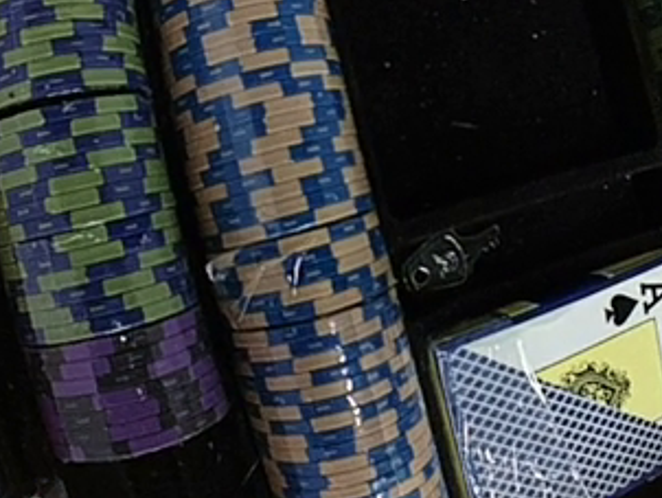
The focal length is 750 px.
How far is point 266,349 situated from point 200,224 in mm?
30

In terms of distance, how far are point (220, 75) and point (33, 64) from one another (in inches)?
1.47

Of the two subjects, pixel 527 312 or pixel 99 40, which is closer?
pixel 99 40

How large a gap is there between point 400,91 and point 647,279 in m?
0.09

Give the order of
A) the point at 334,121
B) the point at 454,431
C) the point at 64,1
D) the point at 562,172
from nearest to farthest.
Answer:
the point at 64,1
the point at 334,121
the point at 454,431
the point at 562,172

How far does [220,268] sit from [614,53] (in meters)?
0.14

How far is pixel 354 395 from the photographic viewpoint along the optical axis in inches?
5.98

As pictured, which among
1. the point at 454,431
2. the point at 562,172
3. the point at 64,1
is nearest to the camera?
the point at 64,1

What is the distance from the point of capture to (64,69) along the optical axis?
0.13 metres

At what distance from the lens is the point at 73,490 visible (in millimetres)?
154

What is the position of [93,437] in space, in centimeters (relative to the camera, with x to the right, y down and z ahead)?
(-4.6, 3.7, 13.7)

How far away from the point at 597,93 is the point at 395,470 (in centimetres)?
13.7

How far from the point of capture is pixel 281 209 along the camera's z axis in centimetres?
14.8

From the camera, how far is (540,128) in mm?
214

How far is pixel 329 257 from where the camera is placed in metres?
0.15

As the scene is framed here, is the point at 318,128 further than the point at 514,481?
No

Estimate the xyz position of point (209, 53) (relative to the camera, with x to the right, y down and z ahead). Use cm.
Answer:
(-2.5, -3.9, 14.6)

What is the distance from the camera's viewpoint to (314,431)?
15.2 cm

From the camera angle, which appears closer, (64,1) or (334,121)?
(64,1)

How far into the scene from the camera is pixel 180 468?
6.99 inches

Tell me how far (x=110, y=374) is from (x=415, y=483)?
0.07 meters

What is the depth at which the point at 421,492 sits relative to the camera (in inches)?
6.25

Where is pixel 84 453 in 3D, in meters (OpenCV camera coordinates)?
(-0.048, 0.040, 0.137)
